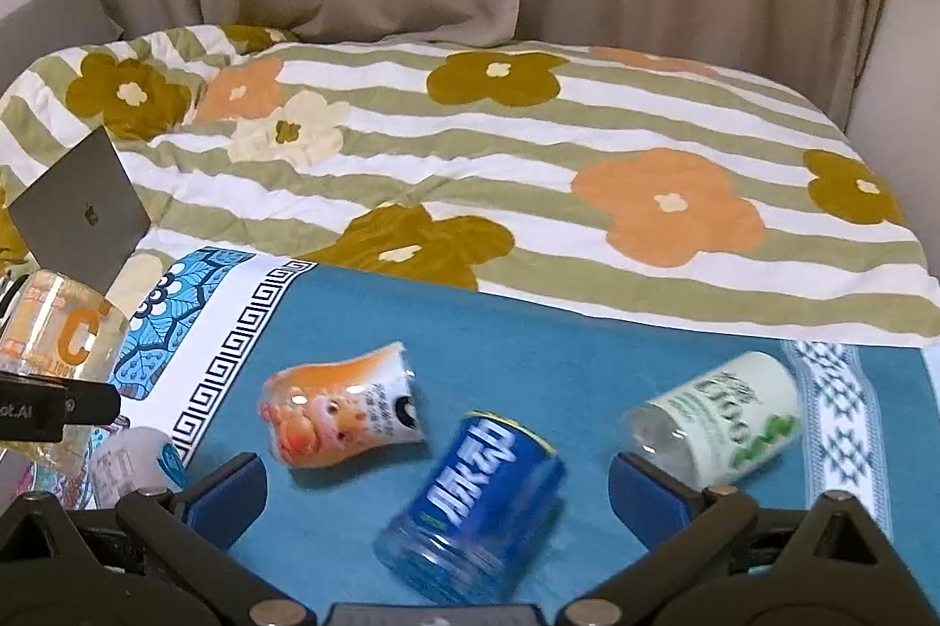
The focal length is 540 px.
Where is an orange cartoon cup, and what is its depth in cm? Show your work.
Location: (347, 417)
Endpoints: (269, 426), (412, 393)
Apparent span = √((412 − 269)² + (426 − 393)²) = 147 px
True span ≈ 7.7 cm
Depth = focal length × true span / apparent span = 540 × 7.7 / 147 = 28.3 cm
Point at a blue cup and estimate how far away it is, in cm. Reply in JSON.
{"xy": [471, 501], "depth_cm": 22.7}
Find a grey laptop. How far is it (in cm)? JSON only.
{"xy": [80, 220], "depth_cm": 65.0}
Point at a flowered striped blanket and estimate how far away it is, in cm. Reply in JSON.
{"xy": [497, 126], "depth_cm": 85.7}
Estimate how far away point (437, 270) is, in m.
0.658
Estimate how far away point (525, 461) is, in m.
0.239
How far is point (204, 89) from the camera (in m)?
1.125
